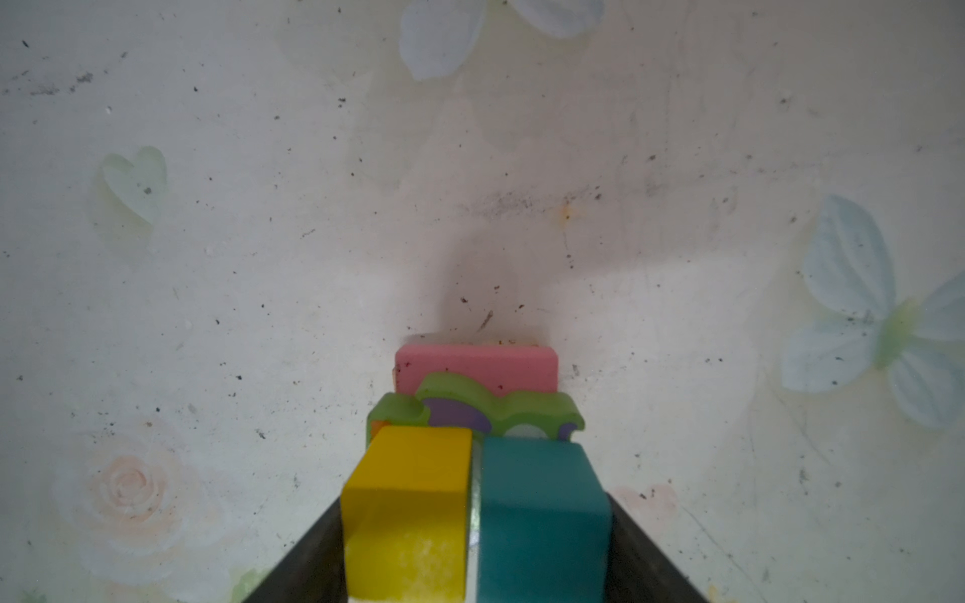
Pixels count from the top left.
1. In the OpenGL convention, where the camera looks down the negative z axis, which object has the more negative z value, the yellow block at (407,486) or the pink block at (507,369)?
The pink block.
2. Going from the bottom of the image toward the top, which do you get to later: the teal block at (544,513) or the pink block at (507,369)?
The pink block.
